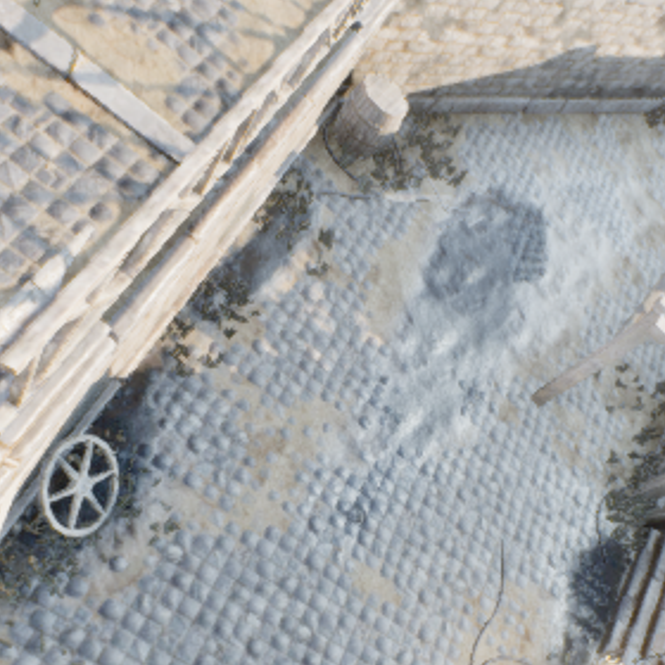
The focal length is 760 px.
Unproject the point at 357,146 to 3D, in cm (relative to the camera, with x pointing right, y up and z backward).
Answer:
(48, 320, -1467)

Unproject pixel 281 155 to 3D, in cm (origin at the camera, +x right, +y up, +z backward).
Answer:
(-73, 247, -1200)

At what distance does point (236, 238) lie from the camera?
1248 cm

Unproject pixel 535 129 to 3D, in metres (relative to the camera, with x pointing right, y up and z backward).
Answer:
(4.73, 4.48, -18.72)

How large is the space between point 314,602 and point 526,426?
5.64 m

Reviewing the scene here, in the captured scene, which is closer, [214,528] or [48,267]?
[48,267]

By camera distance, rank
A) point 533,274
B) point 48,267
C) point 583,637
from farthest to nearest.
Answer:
point 533,274 → point 583,637 → point 48,267

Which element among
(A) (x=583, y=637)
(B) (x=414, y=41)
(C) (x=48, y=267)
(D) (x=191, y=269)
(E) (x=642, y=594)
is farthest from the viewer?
(B) (x=414, y=41)

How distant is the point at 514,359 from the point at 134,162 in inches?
340

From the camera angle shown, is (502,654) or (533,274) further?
(533,274)

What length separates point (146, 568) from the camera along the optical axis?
8.99 m

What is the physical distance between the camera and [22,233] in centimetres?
681

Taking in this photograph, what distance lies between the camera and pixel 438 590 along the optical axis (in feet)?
35.5

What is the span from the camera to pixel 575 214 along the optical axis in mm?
17802

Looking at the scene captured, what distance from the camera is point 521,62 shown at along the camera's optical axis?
1703 centimetres

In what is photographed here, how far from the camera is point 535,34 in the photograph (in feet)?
53.6

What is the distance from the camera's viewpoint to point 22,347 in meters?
5.00

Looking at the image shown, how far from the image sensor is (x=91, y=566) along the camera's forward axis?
870 centimetres

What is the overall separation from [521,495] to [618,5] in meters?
10.5

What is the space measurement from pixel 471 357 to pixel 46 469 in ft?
26.0

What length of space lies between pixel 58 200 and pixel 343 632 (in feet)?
20.7

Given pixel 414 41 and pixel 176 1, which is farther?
pixel 414 41

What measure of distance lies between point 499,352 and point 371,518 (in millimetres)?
4751
